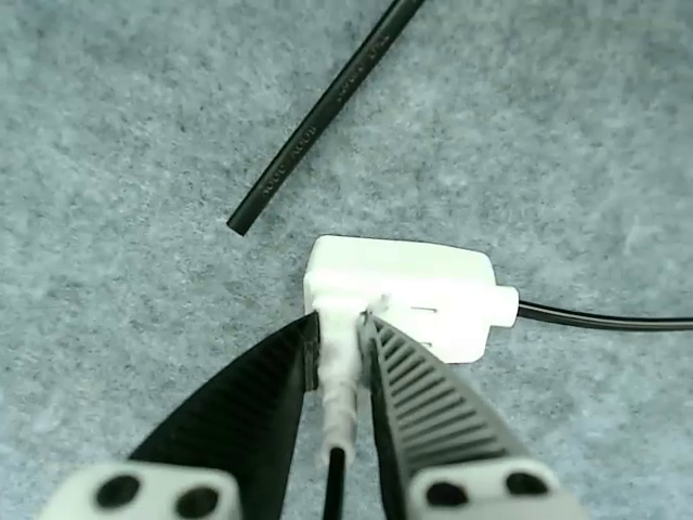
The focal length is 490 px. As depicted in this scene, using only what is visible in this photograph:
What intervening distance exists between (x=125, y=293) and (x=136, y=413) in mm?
44

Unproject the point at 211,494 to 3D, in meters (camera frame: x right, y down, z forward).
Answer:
(-0.020, 0.035, 0.074)

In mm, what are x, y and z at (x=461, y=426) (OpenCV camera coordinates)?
(21, 31, 91)

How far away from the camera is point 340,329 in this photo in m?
0.134

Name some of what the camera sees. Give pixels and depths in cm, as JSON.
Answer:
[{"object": "white plug", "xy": [342, 373], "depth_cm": 12.5}]

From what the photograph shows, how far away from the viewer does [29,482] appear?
0.191 metres

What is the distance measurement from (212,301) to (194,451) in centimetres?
8.8

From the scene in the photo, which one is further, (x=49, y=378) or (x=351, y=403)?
(x=49, y=378)

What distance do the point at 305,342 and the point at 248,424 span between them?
3.2 centimetres

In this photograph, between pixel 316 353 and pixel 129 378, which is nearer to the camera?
pixel 316 353

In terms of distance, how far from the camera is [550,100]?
0.137 metres

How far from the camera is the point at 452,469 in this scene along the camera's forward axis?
79 millimetres

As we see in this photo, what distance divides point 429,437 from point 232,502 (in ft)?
0.120

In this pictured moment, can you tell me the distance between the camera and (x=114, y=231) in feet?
0.512

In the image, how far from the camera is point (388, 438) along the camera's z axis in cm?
9.5

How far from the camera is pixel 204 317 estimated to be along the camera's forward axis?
16.9 centimetres

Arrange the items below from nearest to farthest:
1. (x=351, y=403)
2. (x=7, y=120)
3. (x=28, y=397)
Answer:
(x=351, y=403) → (x=7, y=120) → (x=28, y=397)

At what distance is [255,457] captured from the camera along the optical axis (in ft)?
0.281
